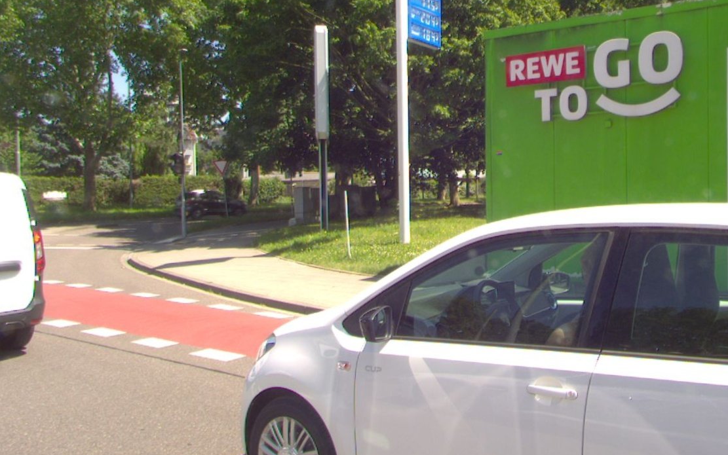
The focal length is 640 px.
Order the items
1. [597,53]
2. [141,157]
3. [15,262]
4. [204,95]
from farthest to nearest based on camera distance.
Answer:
[141,157] > [204,95] > [597,53] > [15,262]

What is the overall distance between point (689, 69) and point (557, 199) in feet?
8.37

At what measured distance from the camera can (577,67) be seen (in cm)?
892

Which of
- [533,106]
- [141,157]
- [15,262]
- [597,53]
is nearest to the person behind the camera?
[15,262]

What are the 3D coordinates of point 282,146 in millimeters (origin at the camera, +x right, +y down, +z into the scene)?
(-2760, -2751, 22958)

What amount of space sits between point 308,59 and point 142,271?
1424cm

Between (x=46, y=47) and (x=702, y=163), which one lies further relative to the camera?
(x=46, y=47)

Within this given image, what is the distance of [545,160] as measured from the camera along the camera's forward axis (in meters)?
9.43

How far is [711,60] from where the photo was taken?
7807mm

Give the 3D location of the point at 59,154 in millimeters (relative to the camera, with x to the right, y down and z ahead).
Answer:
(-26270, -6260, 60332)

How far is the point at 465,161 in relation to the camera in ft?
97.6

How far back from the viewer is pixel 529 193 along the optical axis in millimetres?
9654

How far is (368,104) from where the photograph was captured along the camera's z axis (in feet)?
80.1

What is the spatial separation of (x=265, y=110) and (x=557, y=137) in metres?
14.8

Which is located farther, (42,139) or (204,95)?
(42,139)

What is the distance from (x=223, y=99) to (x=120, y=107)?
7281 mm

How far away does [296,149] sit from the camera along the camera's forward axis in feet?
89.7

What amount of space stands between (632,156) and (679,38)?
1.63 metres

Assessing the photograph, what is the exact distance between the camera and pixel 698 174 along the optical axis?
802 centimetres

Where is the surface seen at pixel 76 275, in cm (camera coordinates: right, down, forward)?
(-552, 88, 1355)

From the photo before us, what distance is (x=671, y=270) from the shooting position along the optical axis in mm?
2254

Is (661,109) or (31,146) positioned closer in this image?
(661,109)

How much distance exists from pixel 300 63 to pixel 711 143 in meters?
19.8
